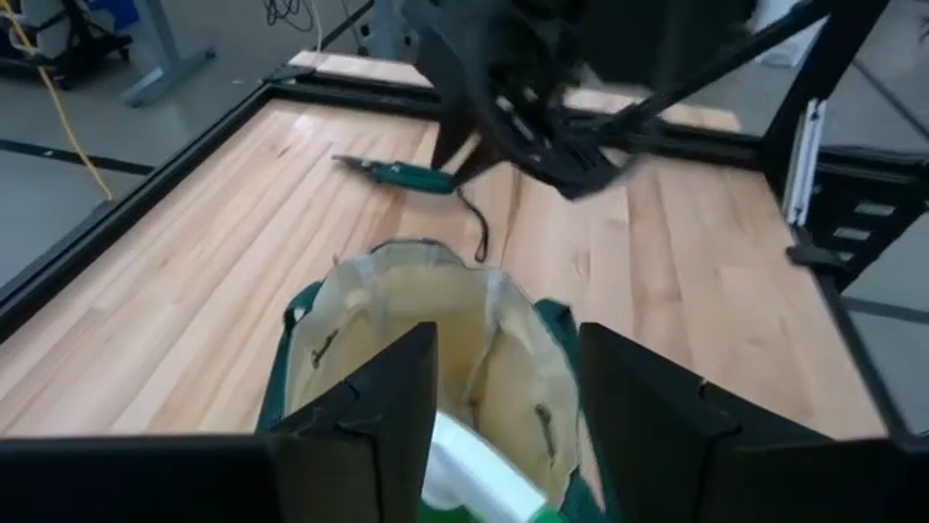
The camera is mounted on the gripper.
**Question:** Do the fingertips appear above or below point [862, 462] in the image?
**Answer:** Above.

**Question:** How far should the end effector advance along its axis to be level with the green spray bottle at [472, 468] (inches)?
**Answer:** About 1.9 in.

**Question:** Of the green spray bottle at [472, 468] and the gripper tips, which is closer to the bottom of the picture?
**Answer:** The green spray bottle at [472, 468].

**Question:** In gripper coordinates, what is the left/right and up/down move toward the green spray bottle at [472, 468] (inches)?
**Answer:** Left 0.3 in, down 3.2 in.

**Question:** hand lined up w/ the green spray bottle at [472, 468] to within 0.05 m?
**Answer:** nope

